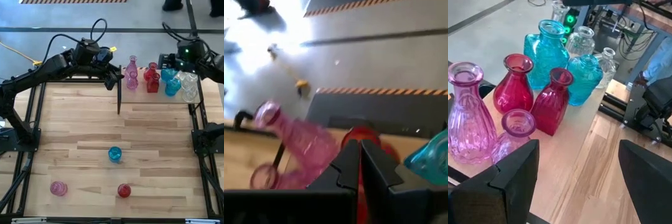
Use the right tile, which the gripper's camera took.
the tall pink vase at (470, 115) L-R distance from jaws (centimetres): 11.9 left
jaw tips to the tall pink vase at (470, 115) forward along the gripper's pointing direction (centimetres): 12.1
